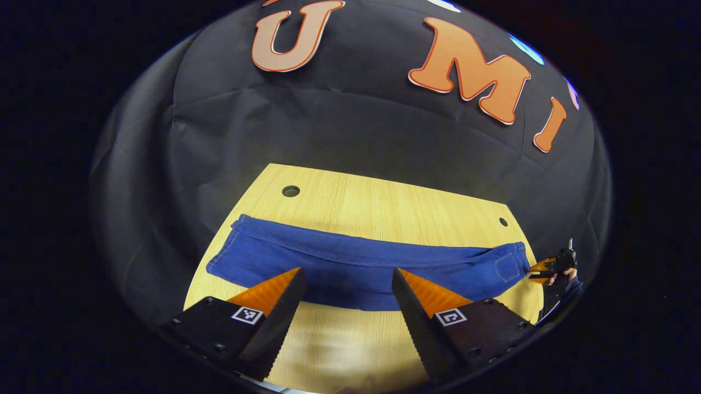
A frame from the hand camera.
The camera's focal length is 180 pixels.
From the camera's viewpoint, the closer of the spot at pixel x=489, y=129 and the spot at pixel x=440, y=303 is the spot at pixel x=440, y=303.
The spot at pixel x=463, y=126 is at a depth of 389 mm.
The spot at pixel x=355, y=261 is at a depth of 365 mm.
